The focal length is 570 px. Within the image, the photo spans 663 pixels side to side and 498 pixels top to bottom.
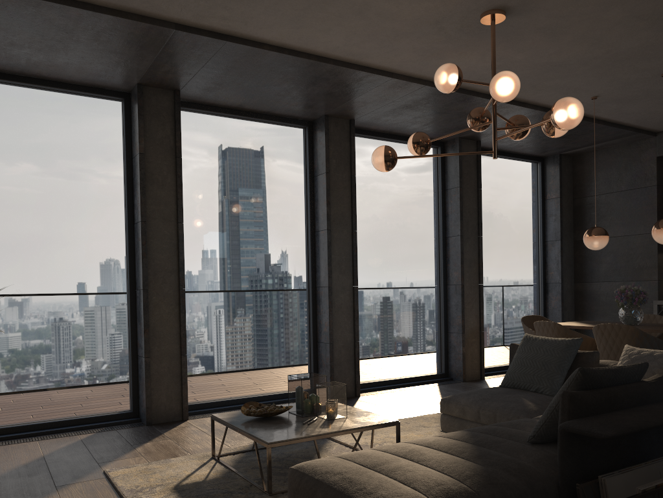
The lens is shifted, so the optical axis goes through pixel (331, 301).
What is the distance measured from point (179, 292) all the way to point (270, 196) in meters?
1.48

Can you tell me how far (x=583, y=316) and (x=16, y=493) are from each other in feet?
23.8

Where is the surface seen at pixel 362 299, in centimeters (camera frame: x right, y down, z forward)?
(36, -2, 662)

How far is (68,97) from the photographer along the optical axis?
4.99 m

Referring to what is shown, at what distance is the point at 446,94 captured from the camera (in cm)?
547

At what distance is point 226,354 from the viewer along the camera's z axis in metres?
5.76

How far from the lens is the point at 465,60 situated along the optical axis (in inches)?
188

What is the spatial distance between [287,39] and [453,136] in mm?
3220

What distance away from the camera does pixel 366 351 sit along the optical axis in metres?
6.65

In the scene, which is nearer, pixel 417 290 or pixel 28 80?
pixel 28 80

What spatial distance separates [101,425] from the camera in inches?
198

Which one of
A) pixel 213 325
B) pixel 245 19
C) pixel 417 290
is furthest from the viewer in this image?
pixel 417 290

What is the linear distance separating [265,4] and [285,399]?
12.2 feet

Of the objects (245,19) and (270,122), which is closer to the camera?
(245,19)

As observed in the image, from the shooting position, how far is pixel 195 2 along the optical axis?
3733 millimetres

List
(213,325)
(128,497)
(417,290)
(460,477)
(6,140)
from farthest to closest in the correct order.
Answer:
(417,290) → (213,325) → (6,140) → (128,497) → (460,477)

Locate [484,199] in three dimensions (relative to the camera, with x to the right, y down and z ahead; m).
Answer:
(2.05, -1.36, 7.65)

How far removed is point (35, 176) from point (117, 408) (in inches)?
84.1

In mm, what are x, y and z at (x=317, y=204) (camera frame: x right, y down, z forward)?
(-150, -1045, 6176)

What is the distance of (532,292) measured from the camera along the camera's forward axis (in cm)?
816

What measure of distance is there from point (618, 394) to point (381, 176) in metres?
4.60

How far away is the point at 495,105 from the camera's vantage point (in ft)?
13.1
